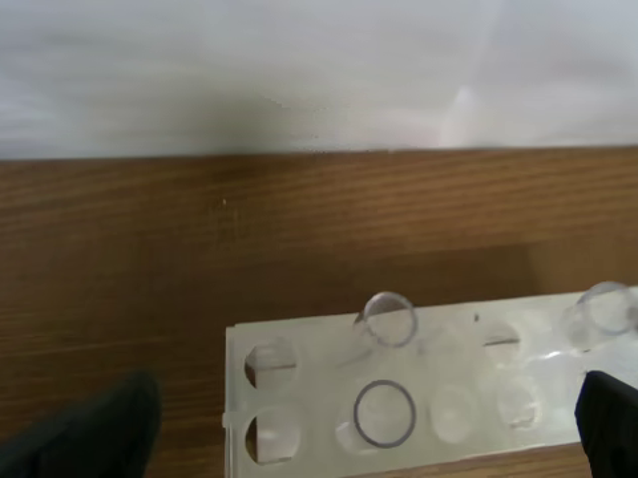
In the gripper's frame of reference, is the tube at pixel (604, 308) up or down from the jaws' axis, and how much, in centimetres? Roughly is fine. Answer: down: 2 centimetres
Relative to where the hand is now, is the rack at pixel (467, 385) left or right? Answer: right
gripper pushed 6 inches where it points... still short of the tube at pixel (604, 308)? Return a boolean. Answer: false
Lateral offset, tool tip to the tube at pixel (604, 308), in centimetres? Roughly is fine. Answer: right: 9 centimetres
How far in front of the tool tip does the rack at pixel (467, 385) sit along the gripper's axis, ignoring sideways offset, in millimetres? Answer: 47 millimetres
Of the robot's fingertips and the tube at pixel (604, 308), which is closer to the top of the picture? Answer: the tube at pixel (604, 308)
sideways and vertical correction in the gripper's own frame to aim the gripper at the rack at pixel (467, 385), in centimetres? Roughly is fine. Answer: right: 4 centimetres, then down: 4 centimetres
